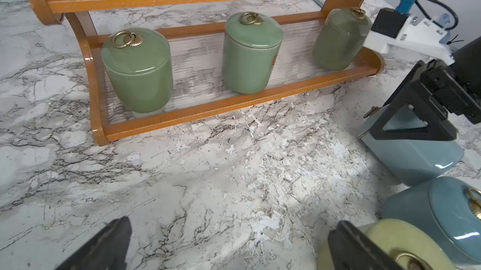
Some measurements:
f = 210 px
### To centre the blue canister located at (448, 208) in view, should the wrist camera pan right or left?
Right

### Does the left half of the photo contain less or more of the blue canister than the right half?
Less

